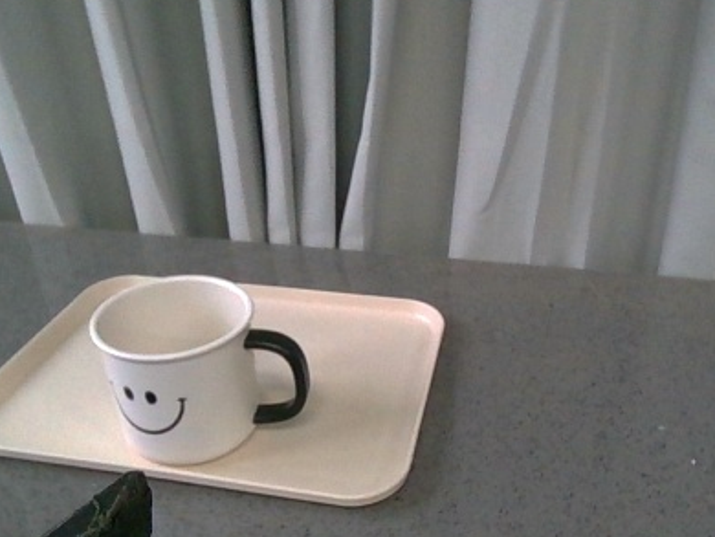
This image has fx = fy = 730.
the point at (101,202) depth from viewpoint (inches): 31
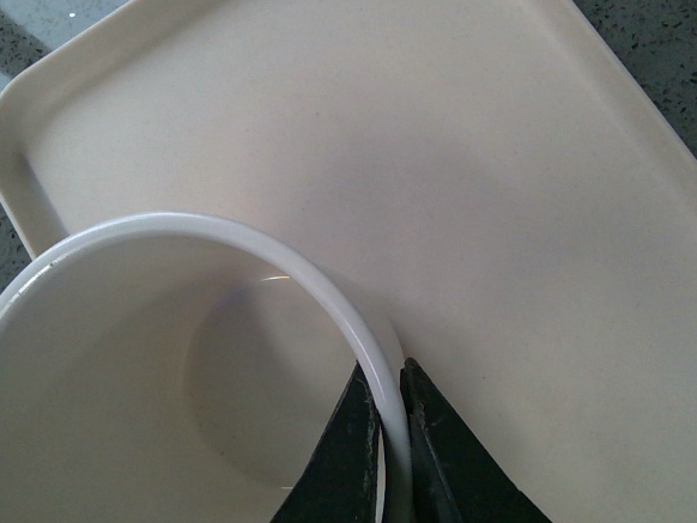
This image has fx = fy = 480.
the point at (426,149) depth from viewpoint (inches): 7
